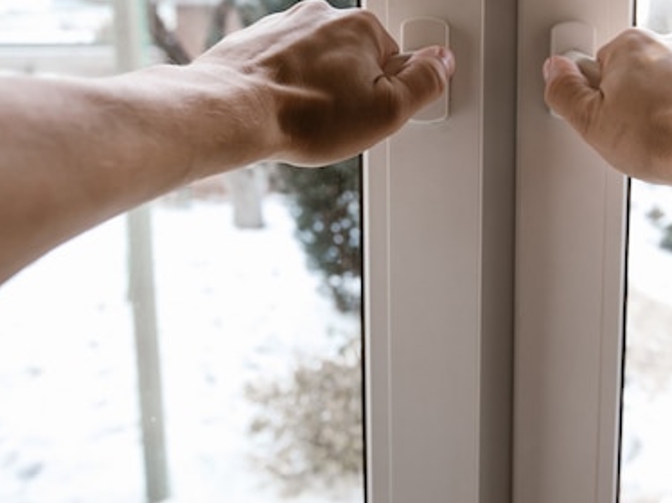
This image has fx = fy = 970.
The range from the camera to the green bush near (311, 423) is 4.48 m.
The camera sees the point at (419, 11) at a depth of 4.08 m.
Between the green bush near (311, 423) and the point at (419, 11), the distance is 1.95 m.
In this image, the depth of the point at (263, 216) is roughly 4.36 m.
